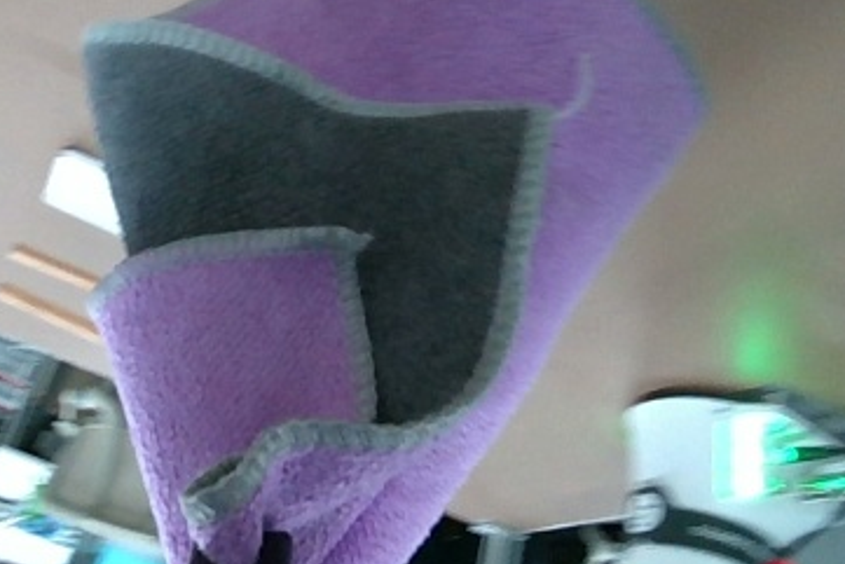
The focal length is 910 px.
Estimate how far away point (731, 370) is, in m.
0.77
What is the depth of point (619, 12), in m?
0.21
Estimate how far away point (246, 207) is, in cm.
18.1
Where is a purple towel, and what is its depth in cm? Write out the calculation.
Pixel: (385, 148)
Edges: (89, 76), (540, 366)
Span in pixels = sqrt((540 - 89)^2 + (366 - 76)^2) = 536 px
Real span: about 11.3 cm
Depth = focal length * real span / span in pixels = 910 * 11.3 / 536 = 19.2 cm
